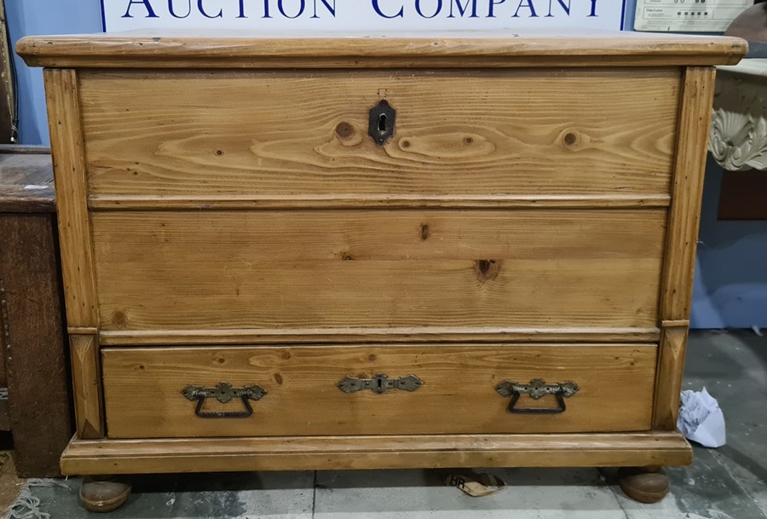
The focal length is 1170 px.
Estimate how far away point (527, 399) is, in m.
1.874
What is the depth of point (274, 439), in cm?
187.0
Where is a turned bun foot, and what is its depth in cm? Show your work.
Position in the image: (643, 483)
Edges: (618, 477), (667, 489)
Span in the image = sqrt((667 - 618)^2 + (489 - 477)^2) = 50 px
Real span ≈ 8.4 cm
Distance from the camera = focal length * real span / span in the image = 1170 * 8.4 / 50 = 196.6 cm
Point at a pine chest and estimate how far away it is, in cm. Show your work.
Position in the image: (377, 249)
Edges: (65, 254), (694, 244)
Span in the image = sqrt((694 - 65)^2 + (254 - 244)^2) = 629 px
Real span ≈ 96.8 cm
Distance from the camera = focal length * real span / span in the image = 1170 * 96.8 / 629 = 180.1 cm
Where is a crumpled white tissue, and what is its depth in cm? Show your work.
Position in the image: (701, 418)
Edges: (687, 390), (716, 446)
Span in the image = sqrt((716 - 687)^2 + (446 - 390)^2) = 63 px
Real span ≈ 11.5 cm
Distance from the camera = focal length * real span / span in the image = 1170 * 11.5 / 63 = 213.6 cm
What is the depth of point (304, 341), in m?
1.832
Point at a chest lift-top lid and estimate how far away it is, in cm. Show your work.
Position in the image: (374, 50)
Edges: (21, 50), (742, 50)
Span in the image = 742 - 21 = 721 px
Real span ≈ 104.8 cm
Distance from the camera = focal length * real span / span in the image = 1170 * 104.8 / 721 = 170.1 cm
